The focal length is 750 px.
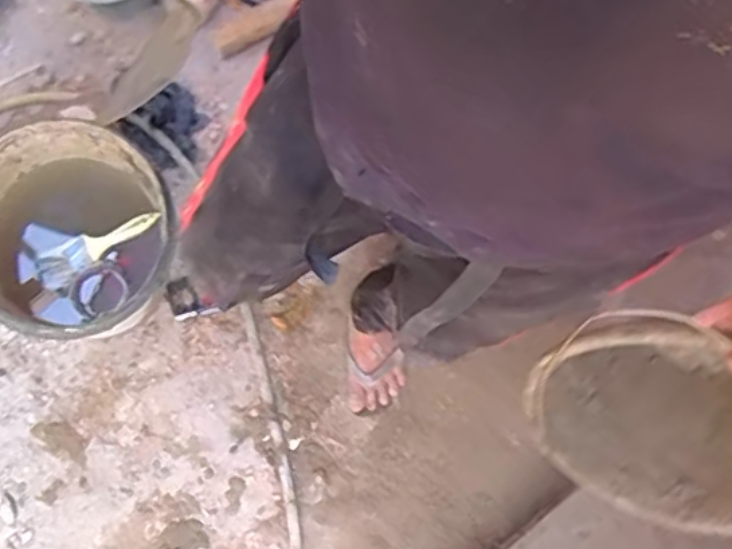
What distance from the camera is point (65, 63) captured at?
4.432ft

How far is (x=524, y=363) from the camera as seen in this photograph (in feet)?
4.457

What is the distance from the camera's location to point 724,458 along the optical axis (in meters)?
0.923

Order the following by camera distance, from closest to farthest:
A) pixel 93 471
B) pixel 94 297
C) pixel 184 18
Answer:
pixel 184 18 < pixel 94 297 < pixel 93 471

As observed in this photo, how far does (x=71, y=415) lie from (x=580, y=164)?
1.137 meters

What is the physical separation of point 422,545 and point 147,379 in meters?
0.554

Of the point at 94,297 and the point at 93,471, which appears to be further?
the point at 93,471

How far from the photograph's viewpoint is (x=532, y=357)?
4.458ft

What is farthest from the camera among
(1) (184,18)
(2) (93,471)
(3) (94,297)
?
(2) (93,471)

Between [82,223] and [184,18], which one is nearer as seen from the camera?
[184,18]

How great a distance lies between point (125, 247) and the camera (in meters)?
1.093

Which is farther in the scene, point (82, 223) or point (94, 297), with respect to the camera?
point (82, 223)

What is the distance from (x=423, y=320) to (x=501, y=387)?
0.722m

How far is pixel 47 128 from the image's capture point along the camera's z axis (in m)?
1.003

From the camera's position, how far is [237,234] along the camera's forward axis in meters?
0.721

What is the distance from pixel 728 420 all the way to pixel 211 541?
2.635ft

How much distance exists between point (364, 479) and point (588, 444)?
0.489 m

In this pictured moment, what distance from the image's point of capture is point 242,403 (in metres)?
1.307

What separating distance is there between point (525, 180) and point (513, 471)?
103.0 centimetres

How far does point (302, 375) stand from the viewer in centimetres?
132.7

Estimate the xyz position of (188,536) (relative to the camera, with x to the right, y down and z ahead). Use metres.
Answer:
(-0.309, 0.455, 1.256)

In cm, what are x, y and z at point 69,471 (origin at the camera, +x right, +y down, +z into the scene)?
(-52.1, 34.7, 124.5)

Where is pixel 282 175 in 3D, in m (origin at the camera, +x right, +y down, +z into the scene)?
(-0.074, -0.085, 0.646)
